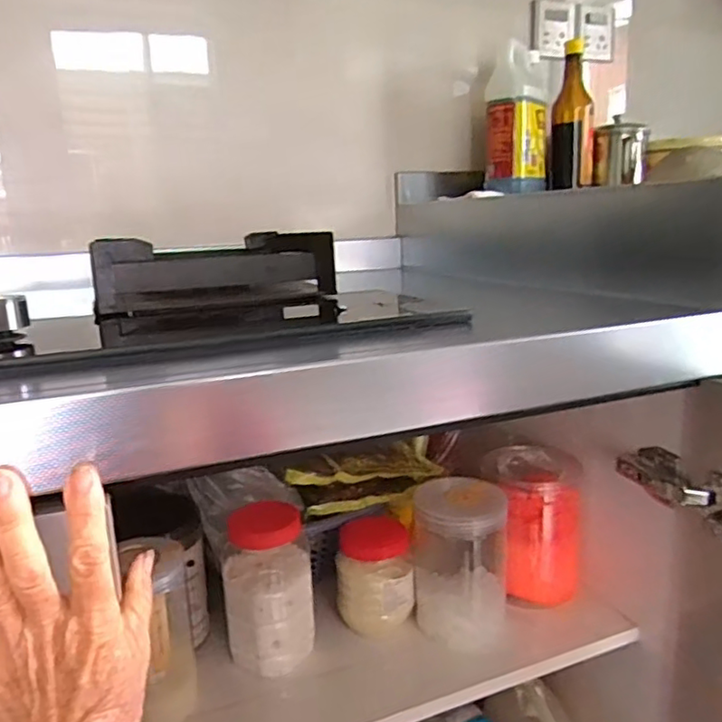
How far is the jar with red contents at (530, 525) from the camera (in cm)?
71.2
